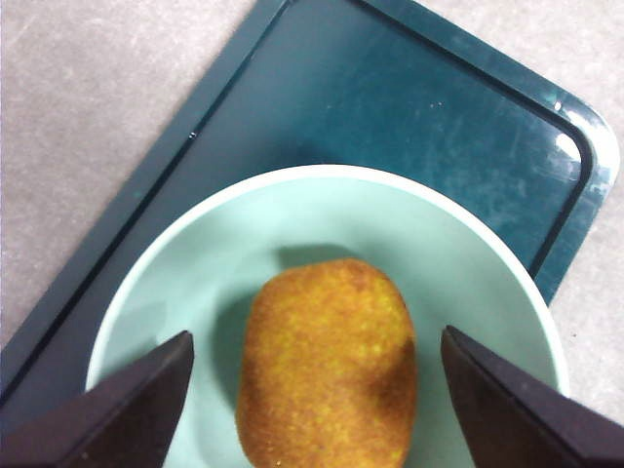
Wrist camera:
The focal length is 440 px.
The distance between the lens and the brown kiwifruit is 12 centimeters.
